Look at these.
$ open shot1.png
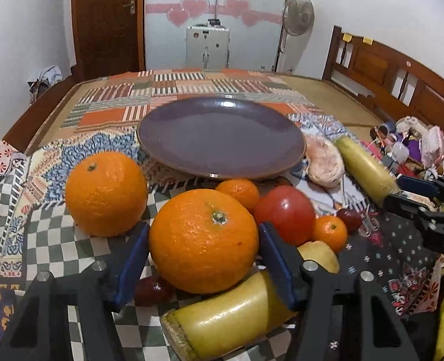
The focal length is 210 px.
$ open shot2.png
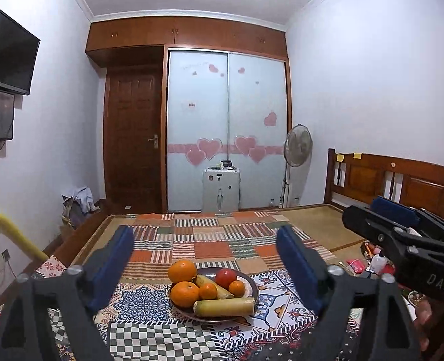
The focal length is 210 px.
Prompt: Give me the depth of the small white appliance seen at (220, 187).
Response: 196 cm from the camera.

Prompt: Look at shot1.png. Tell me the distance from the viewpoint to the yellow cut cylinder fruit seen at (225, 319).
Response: I'd estimate 8 cm.

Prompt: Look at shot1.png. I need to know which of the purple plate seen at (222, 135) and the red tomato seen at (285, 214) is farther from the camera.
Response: the purple plate

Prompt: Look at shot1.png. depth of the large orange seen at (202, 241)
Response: The camera is 9 cm from the large orange seen at (202, 241).

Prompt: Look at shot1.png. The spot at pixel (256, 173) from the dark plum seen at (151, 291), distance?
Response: About 12 cm, straight-line.

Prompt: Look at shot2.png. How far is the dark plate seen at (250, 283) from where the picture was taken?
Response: Looks like 43 cm.

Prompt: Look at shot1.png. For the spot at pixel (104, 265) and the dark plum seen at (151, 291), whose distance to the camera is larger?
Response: My answer is the dark plum seen at (151, 291).

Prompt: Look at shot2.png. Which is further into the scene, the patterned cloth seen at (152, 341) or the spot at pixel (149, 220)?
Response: The farther one is the spot at pixel (149, 220).

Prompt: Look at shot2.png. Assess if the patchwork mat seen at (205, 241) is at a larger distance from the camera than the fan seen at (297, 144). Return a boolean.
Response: False

